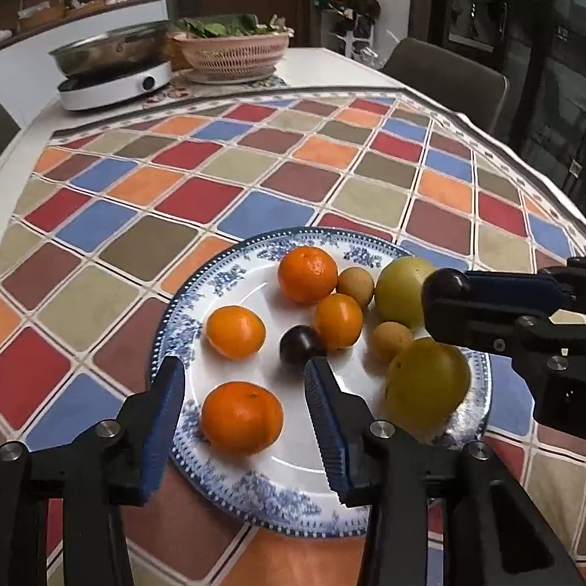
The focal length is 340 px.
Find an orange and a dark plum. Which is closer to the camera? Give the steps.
Orange: at (241, 418), depth ≈ 15.0 cm
Dark plum: at (299, 344), depth ≈ 18.4 cm
Compare the depths: 15.0 < 18.4
Closer: orange
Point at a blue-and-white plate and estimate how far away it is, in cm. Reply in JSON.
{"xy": [282, 501], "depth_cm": 14.1}
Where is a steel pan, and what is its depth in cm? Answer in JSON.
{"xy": [115, 48], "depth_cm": 47.6}
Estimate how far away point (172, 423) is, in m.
0.100
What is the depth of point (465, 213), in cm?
30.2
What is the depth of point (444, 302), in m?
0.121
